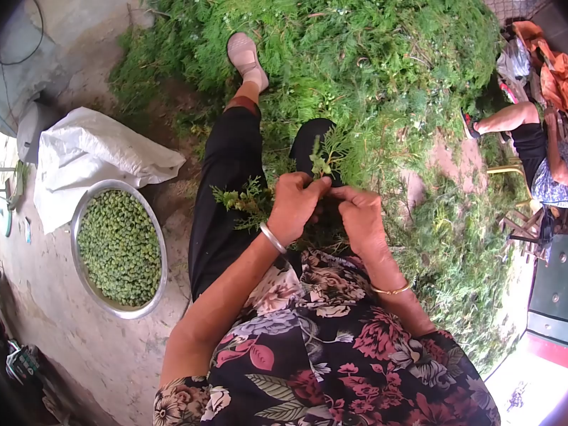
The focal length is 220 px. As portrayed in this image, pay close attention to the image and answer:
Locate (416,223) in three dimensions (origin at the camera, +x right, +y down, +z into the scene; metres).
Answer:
(0.522, 0.044, 0.747)

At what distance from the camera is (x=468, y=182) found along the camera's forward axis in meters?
0.796

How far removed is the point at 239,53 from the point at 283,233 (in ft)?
1.973

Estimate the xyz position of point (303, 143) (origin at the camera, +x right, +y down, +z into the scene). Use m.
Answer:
(0.038, -0.139, 0.425)

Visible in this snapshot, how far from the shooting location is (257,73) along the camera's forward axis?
0.586 m

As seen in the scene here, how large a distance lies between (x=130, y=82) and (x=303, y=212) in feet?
3.044

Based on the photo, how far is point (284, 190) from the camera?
0.307 metres

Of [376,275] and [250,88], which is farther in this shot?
[250,88]

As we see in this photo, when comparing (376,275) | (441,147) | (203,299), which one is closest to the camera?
(203,299)

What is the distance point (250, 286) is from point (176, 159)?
61.0 cm

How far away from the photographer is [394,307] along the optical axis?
0.279 metres

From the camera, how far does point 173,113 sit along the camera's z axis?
690 mm

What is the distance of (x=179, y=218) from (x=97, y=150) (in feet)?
1.256

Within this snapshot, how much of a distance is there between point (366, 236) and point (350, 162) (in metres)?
0.103

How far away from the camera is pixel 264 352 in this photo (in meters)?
0.187

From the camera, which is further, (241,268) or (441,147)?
(441,147)

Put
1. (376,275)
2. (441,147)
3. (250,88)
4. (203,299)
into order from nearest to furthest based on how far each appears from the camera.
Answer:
(203,299) < (376,275) < (250,88) < (441,147)

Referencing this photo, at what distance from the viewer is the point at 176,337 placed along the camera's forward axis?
22.5cm

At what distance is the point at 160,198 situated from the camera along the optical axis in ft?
2.338

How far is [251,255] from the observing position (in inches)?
11.10

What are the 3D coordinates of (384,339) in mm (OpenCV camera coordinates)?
(109, 141, 194)

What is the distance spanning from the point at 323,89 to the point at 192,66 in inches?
18.68
